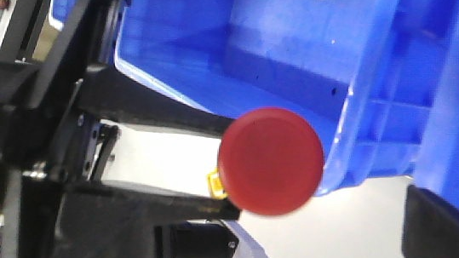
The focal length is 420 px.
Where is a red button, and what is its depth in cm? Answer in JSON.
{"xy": [271, 152], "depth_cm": 13.7}
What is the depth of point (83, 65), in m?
0.184
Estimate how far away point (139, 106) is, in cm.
17.3
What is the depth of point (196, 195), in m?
0.180
